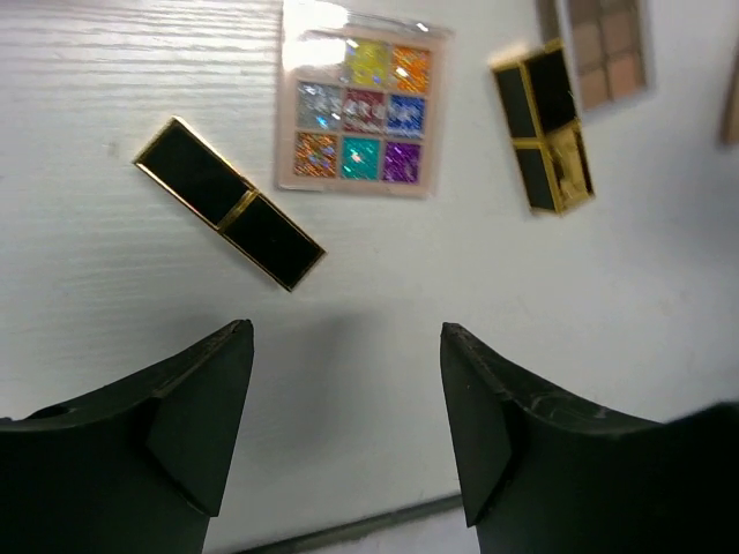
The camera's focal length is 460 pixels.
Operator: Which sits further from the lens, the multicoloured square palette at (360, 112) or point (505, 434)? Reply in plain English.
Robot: Of point (505, 434) and the multicoloured square palette at (360, 112), the more remote from the camera is the multicoloured square palette at (360, 112).
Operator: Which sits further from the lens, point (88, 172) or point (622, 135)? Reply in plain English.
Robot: Of point (622, 135) and point (88, 172), the more remote from the camera is point (622, 135).
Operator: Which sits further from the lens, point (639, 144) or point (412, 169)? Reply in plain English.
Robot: Of point (412, 169) and point (639, 144), the more remote from the camera is point (639, 144).
